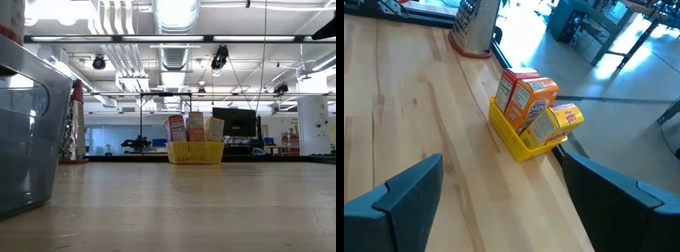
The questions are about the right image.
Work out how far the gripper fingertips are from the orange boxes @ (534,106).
about 32.7 cm
